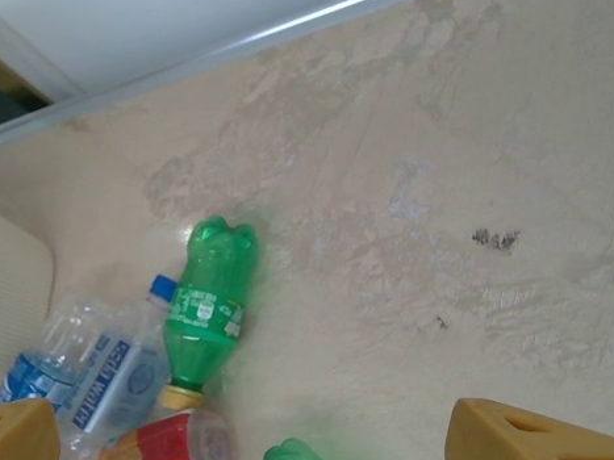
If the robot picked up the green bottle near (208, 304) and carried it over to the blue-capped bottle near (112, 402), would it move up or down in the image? Down.
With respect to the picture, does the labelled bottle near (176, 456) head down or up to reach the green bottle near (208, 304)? Up.
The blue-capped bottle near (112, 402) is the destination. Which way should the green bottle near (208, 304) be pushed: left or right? Left.
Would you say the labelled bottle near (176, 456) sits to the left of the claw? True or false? True.
